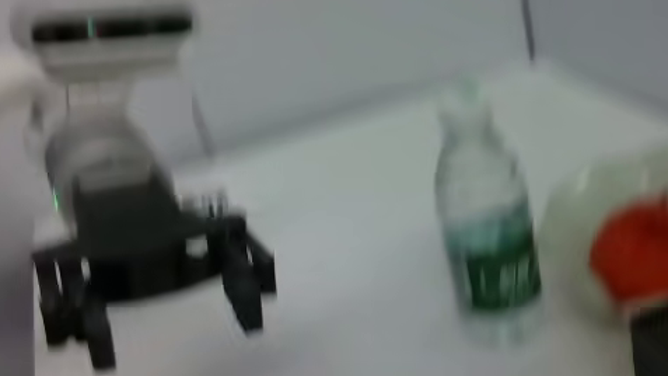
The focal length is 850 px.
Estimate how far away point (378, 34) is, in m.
0.97
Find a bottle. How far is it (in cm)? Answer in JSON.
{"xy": [479, 181], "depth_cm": 51.9}
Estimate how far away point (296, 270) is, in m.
0.70
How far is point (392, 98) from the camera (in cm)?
100.4
